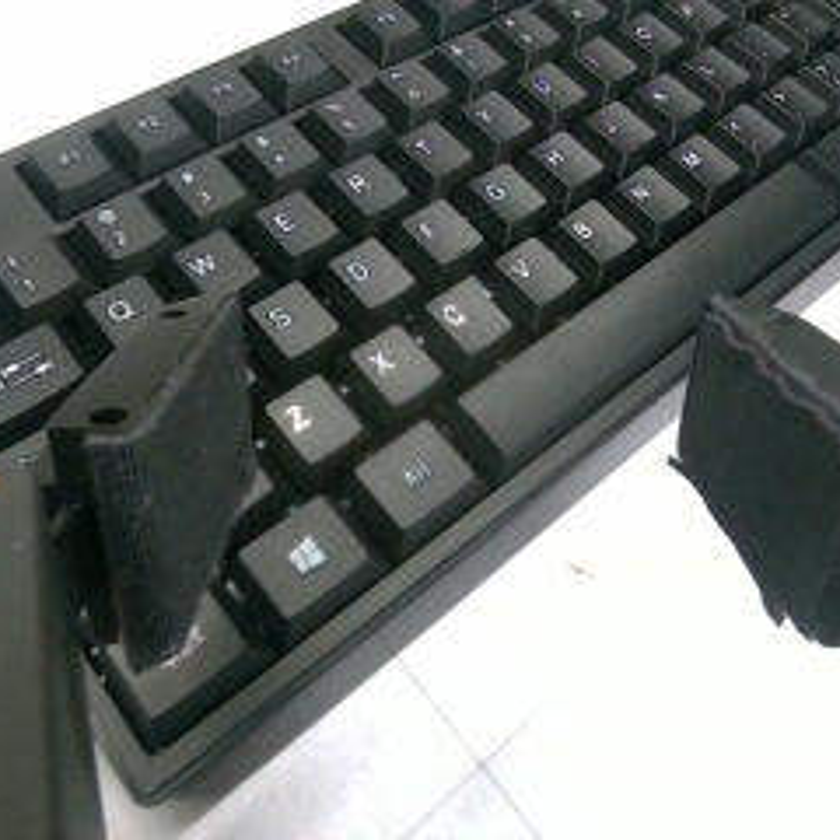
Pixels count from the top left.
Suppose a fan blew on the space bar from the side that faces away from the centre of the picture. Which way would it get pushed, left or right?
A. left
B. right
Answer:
A
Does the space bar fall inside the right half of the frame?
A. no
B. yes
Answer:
B
